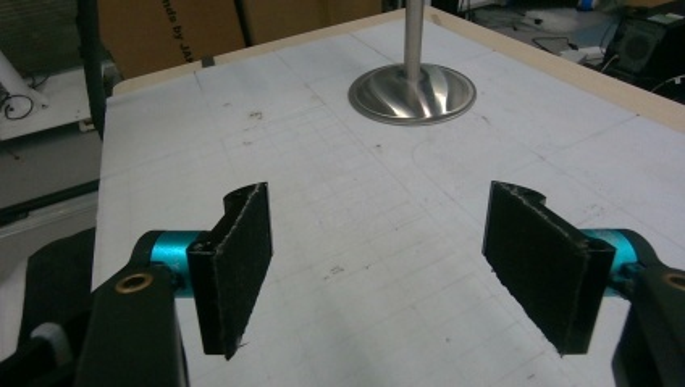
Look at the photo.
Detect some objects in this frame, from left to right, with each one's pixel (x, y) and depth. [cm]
1. brown cardboard box: [141, 37]; 157.3 cm
2. silver metal stand: [409, 92]; 39.2 cm

